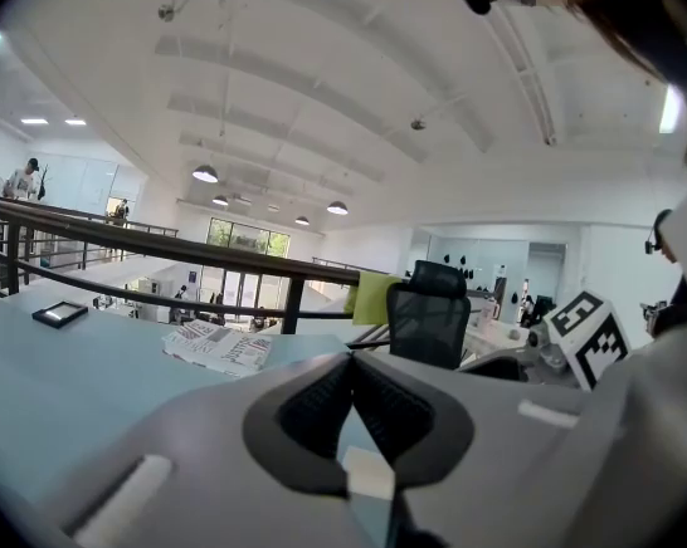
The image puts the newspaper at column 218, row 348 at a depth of 1.3 ft.
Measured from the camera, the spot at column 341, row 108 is 8.5 ft away.
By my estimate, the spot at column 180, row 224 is 15.8 ft from the camera.
